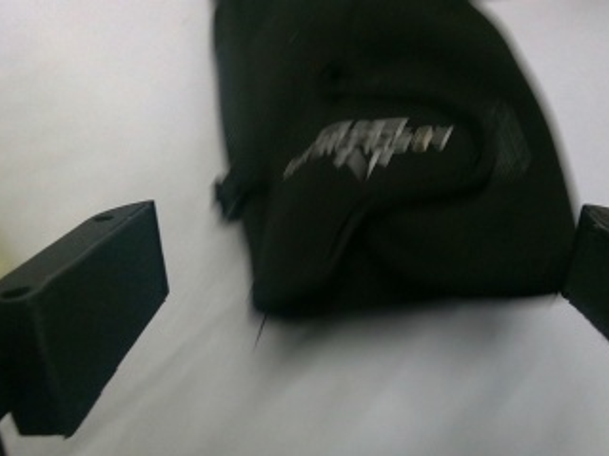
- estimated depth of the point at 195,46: 18 centimetres
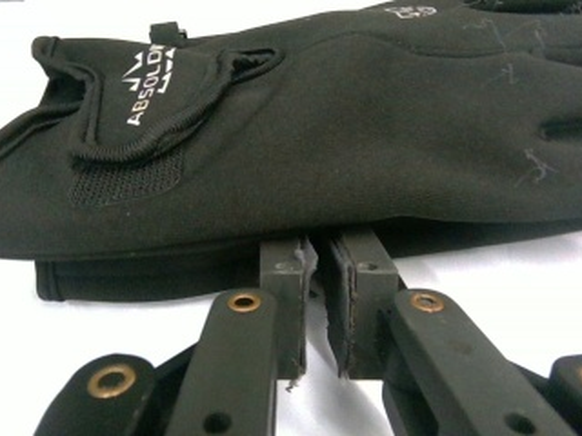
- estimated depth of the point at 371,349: 7 centimetres
